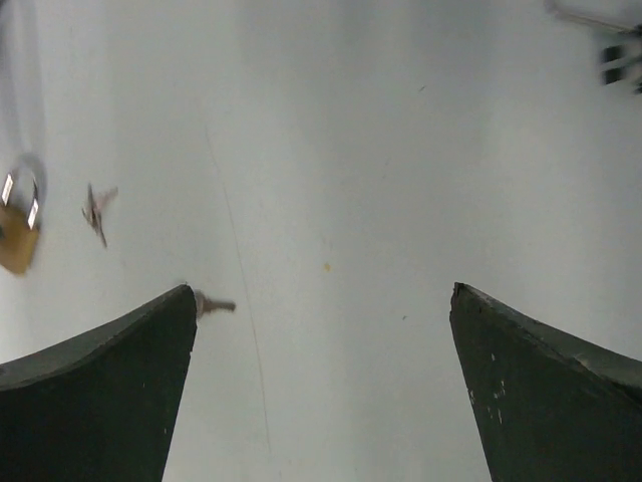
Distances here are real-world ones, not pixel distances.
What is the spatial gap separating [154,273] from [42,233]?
0.500 feet

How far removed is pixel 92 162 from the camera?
373 millimetres

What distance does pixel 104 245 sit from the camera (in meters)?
0.37

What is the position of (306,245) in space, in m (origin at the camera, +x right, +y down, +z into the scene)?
(-0.009, 0.003, 0.280)

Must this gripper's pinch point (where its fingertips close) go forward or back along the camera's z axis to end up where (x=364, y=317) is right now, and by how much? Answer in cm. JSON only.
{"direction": "forward", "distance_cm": 11.4}

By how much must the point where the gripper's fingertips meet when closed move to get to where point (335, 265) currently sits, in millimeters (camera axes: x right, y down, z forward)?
(8, -2, 121)

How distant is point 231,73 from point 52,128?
0.685 feet

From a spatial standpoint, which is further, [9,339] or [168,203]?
[9,339]

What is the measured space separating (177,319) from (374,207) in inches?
6.13

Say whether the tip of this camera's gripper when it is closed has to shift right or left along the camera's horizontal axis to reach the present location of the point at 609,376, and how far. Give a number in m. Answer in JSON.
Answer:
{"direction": "right", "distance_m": 0.048}

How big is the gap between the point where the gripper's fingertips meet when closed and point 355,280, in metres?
0.12

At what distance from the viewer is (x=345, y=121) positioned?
0.868 feet

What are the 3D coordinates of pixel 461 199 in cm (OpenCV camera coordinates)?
(7.7, -2.3, 23.4)

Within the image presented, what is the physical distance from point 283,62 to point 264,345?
190 mm

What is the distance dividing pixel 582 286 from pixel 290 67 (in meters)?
0.21

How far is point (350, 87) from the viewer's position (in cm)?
26.3

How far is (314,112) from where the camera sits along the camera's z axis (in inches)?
10.80

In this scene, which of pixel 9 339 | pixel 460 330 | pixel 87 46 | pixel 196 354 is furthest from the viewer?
pixel 9 339

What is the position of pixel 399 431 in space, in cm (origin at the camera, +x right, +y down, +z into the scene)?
(4.7, 11.3, 25.5)

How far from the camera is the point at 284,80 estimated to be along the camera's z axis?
284 millimetres

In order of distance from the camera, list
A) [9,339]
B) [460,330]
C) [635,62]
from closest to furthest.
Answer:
[460,330]
[635,62]
[9,339]

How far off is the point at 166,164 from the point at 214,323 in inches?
5.04

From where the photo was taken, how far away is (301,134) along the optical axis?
0.28 metres

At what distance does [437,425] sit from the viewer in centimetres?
24.4

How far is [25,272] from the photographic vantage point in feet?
1.40

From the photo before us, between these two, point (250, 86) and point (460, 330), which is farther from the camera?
point (250, 86)

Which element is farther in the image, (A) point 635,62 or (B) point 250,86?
(B) point 250,86
